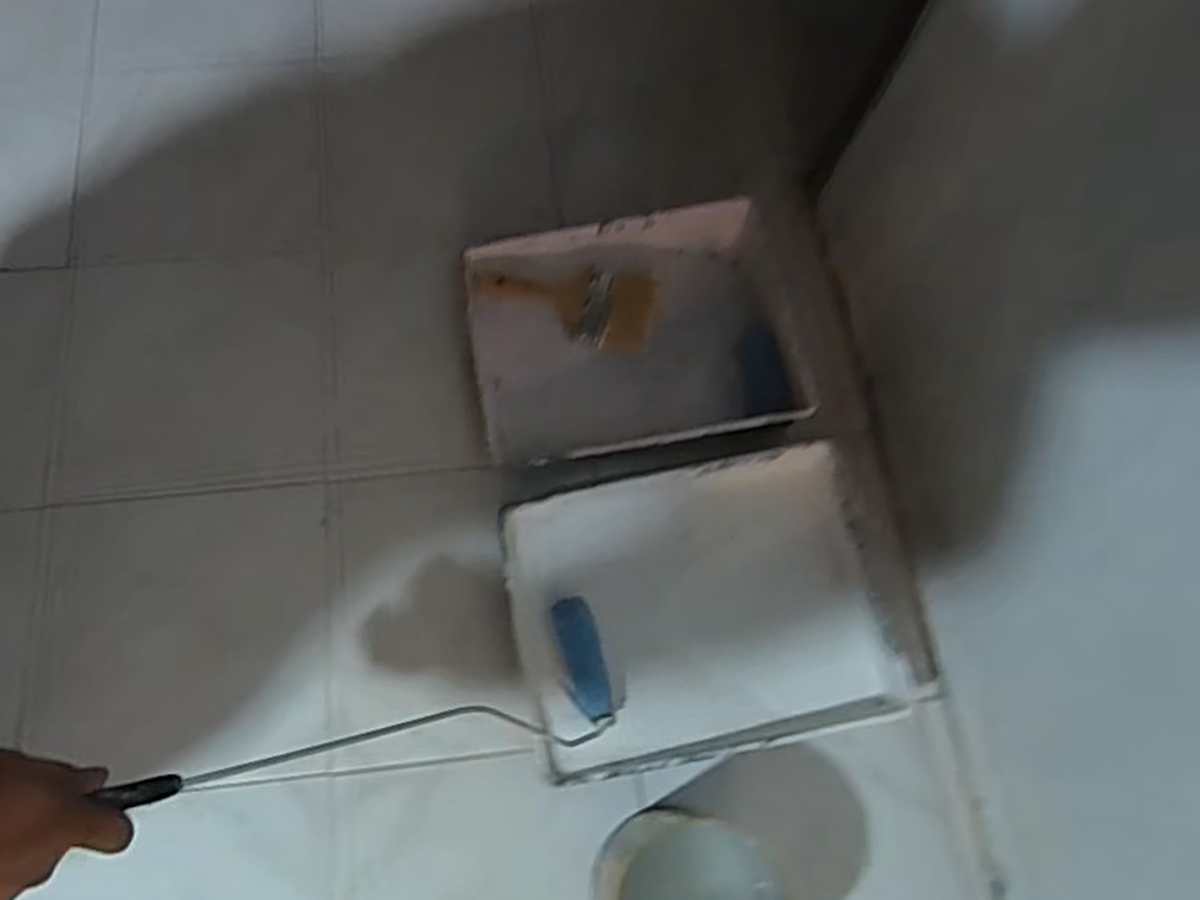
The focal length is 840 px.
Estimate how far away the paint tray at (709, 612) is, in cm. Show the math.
Opposite edges: (517, 654), (899, 573)
Physical size: about 40.7 cm
Size in pixels = sqrt((899 - 517)^2 + (654 - 573)^2) = 390 px
Distance from the camera = focal length * physical size / size in pixels = 840 * 40.7 / 390 = 87.7 cm
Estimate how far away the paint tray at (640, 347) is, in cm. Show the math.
Opposite edges: (472, 360), (791, 303)
Physical size: about 38.3 cm
Size in pixels = sqrt((791 - 472)^2 + (360 - 303)^2) = 324 px
Distance from the camera = focal length * physical size / size in pixels = 840 * 38.3 / 324 = 99.3 cm
